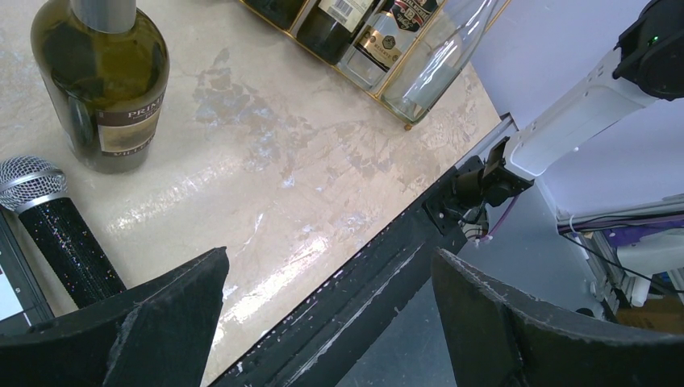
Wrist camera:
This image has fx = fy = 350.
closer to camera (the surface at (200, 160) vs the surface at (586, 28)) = surface at (200, 160)
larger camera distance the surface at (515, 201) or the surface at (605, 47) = surface at (515, 201)
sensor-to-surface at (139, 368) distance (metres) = 0.083
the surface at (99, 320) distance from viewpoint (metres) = 0.074
